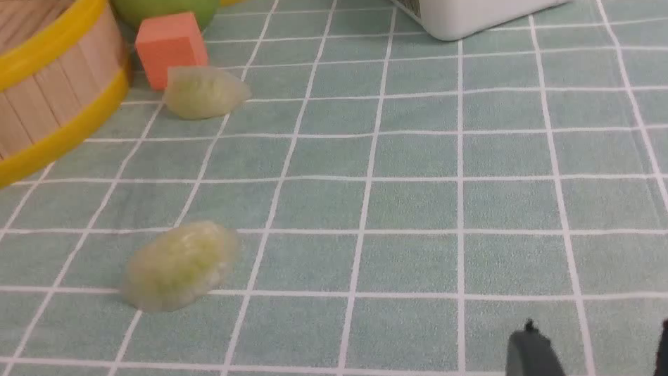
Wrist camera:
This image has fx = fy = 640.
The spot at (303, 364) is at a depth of 259 millimeters.
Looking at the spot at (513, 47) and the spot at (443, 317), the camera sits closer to the spot at (443, 317).
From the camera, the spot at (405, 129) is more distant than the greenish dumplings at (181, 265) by 91 millimeters.
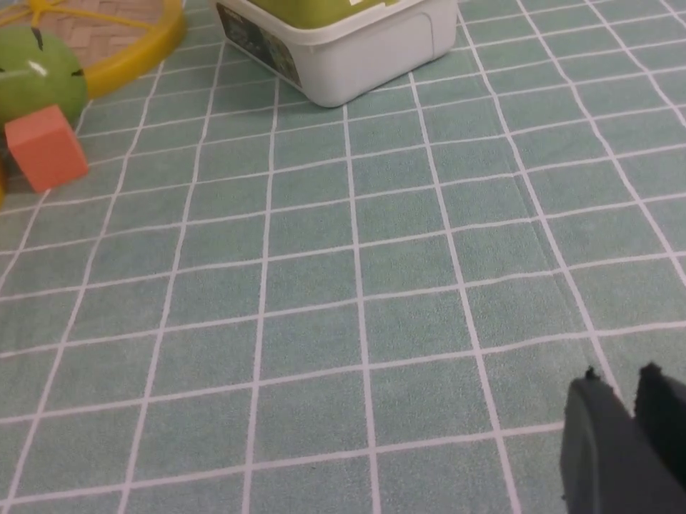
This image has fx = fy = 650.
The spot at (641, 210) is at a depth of 321 millimeters.
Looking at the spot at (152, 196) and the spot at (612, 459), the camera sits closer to the spot at (612, 459).
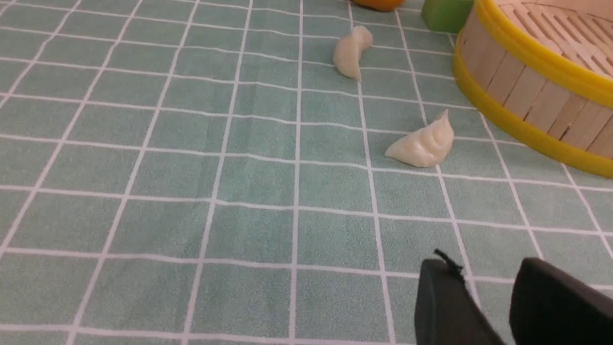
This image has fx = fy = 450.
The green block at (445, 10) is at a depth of 426 millimeters.
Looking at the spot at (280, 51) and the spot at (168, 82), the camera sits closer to the spot at (168, 82).
